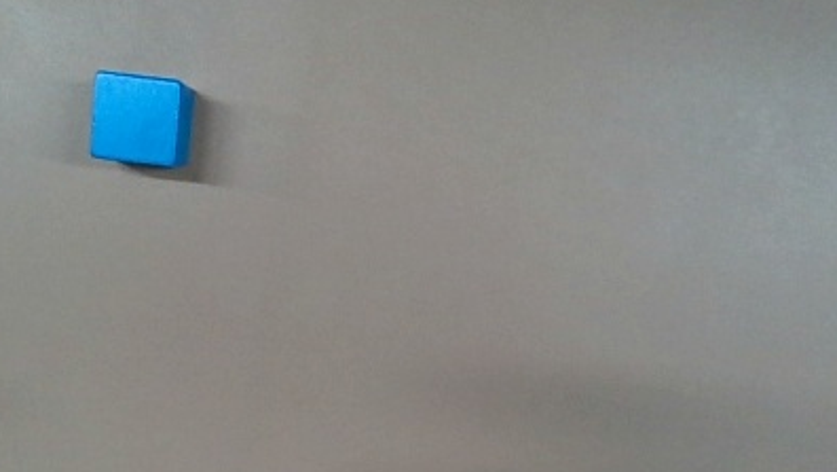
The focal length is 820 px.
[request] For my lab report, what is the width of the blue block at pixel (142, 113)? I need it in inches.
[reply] 2.1
